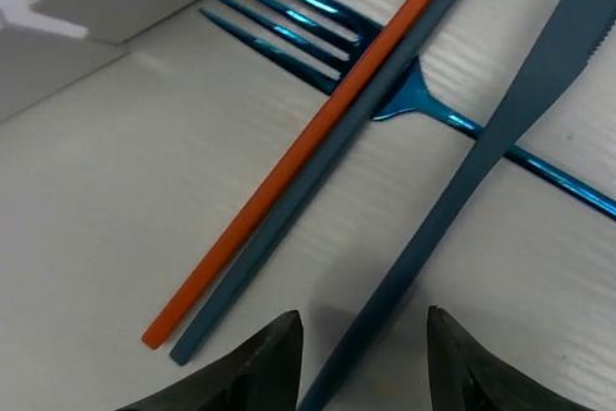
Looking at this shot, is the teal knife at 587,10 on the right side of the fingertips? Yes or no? Yes.
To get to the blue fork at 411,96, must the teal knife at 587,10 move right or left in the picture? Left.
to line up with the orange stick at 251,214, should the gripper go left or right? Left.
